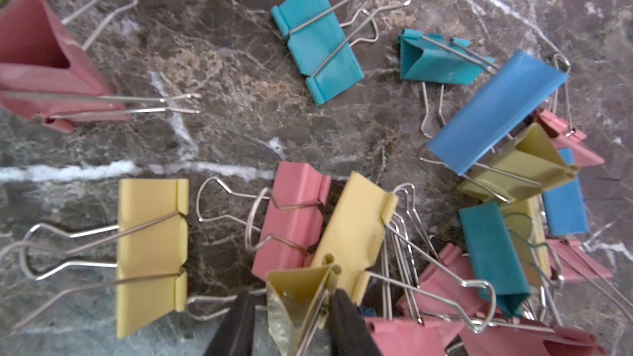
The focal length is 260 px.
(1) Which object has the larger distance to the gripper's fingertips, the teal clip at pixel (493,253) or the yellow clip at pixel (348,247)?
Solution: the teal clip
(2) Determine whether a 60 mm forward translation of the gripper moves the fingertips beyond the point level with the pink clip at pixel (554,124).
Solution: no
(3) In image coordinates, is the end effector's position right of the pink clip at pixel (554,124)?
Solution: no
